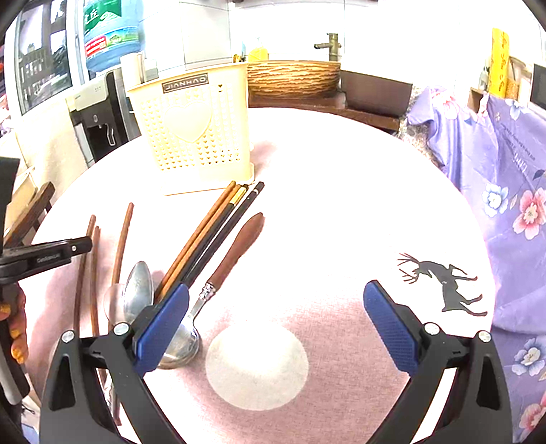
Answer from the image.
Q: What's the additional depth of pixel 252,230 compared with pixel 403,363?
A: It's 6 inches deeper.
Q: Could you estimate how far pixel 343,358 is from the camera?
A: That's 5 inches.
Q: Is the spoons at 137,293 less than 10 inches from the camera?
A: yes
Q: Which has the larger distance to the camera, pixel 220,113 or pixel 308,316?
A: Pixel 220,113 is further.
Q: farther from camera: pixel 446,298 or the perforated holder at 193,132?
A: the perforated holder at 193,132
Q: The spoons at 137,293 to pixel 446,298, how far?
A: Roughly 10 inches.
